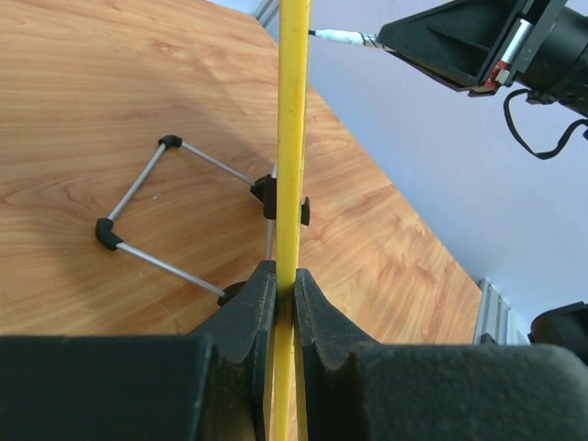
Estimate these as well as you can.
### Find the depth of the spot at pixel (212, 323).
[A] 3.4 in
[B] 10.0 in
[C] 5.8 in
A

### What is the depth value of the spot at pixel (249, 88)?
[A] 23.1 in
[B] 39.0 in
A

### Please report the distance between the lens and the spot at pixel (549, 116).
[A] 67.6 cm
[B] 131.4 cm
A

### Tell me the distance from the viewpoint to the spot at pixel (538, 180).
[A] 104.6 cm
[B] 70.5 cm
B

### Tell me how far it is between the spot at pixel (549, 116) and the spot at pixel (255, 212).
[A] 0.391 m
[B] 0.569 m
B

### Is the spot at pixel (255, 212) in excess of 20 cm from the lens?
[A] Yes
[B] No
A

